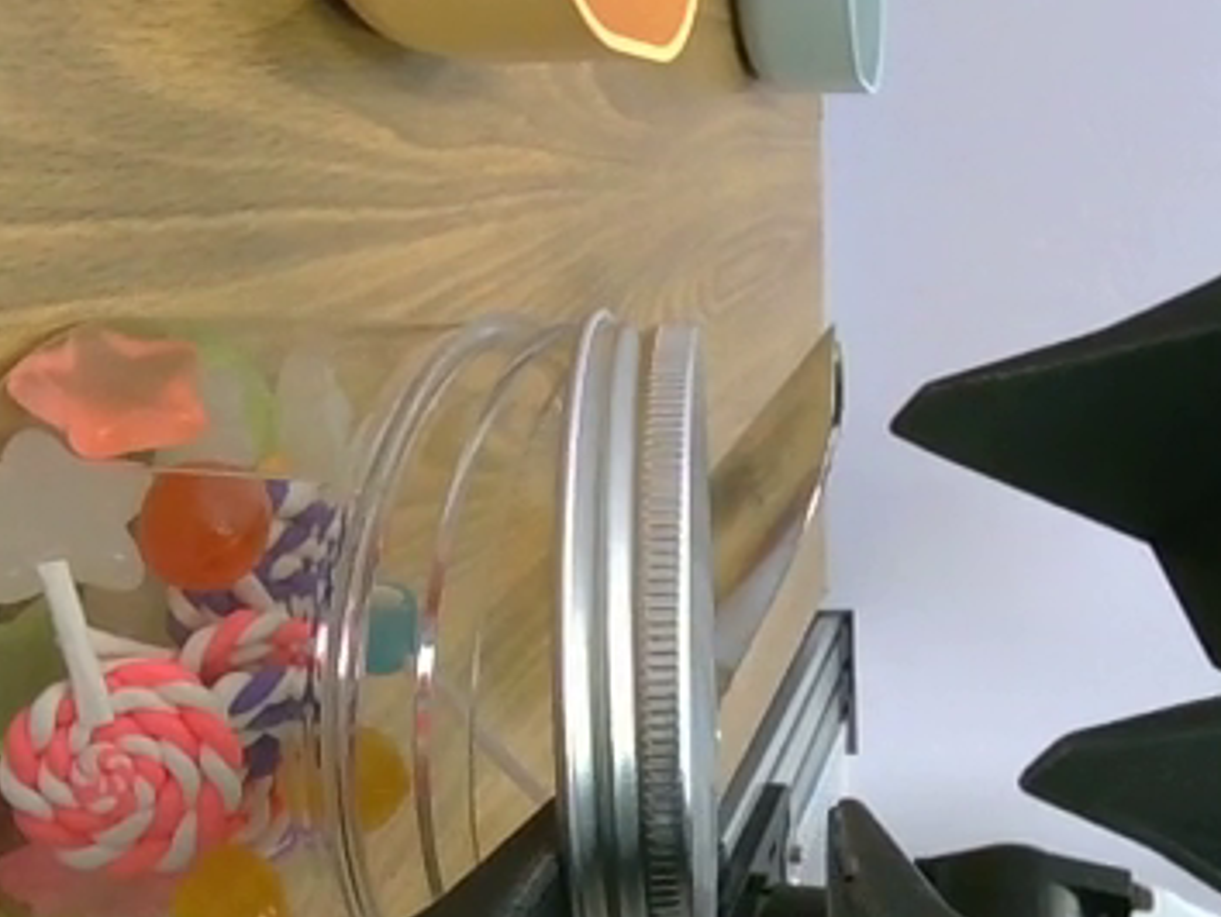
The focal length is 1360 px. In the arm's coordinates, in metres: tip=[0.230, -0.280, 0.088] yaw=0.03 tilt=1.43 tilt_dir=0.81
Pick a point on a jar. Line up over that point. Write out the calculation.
Jar: at (284, 608)
Where the gripper would land: (75, 802)
Gap right in the image ≈ -0.018 m, ignoring height (the point only appears right of the landing spot because of the viewpoint)
Gap up in the image ≈ 0.026 m
Image right, in the arm's axes = (cos(yaw), sin(yaw)) = (cos(0.03), sin(0.03)) = (1.000, 0.030)
Image up, in the arm's axes = (-sin(yaw), cos(yaw)) = (-0.030, 1.000)
Move = gap right × image right + gap up × image up = -0.018 × (1.000, 0.030) + 0.026 × (-0.030, 1.000) = (-0.019, 0.025) m
New position = tip + move = (0.230, -0.280) + (-0.019, 0.025) = (0.211, -0.255) m
Length of the move = √((-0.019)² + 0.025²) = 0.031 m
Already lined up (within 0.02 m)? 0.031 ≥ 0.02, so no
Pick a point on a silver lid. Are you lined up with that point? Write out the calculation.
Silver lid: at (636, 584)
Where the gripper would land: (75, 802)
Gap right in the image ≈ -0.021 m, ignoring height (the point only appears right of the landing spot because of the viewpoint)
Gap up in the image ≈ 0.029 m
Image right, in the arm's axes = (cos(yaw), sin(yaw)) = (cos(0.03), sin(0.03)) = (1.000, 0.030)
Image up, in the arm's axes = (-sin(yaw), cos(yaw)) = (-0.030, 1.000)
Move = gap right × image right + gap up × image up = -0.021 × (1.000, 0.030) + 0.029 × (-0.030, 1.000) = (-0.022, 0.028) m
New position = tip + move = (0.230, -0.280) + (-0.022, 0.028) = (0.208, -0.252) m
Length of the move = √((-0.022)² + 0.028²) = 0.036 m
Lined up (within 0.02 m)? 0.036 ≥ 0.02, so no
